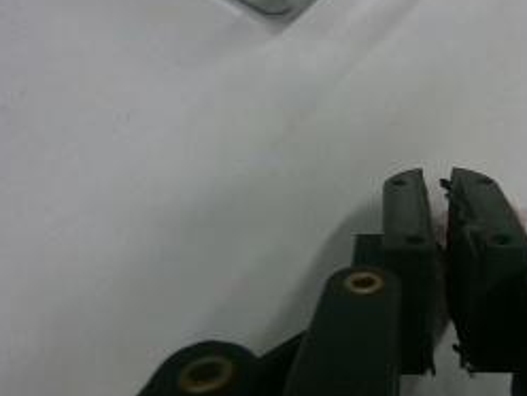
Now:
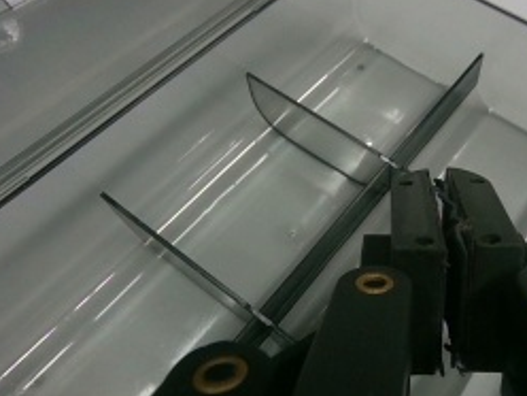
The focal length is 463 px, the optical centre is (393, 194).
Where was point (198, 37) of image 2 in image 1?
out of view
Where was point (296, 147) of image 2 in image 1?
out of view
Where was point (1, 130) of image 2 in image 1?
out of view
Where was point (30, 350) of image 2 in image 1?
out of view
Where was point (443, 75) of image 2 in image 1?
out of view
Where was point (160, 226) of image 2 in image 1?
out of view
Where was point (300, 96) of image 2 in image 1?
out of view
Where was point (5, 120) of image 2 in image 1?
out of view
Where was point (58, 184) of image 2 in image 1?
out of view
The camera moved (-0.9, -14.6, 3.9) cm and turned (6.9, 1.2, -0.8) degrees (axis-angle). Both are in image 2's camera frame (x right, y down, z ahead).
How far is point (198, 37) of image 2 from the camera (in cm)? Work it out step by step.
In image 1: out of view, so can't triangulate
Depth by eye ≈ 14.1 cm
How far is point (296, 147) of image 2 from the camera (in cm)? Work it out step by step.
In image 1: out of view, so can't triangulate
Depth by eye ≈ 17.1 cm
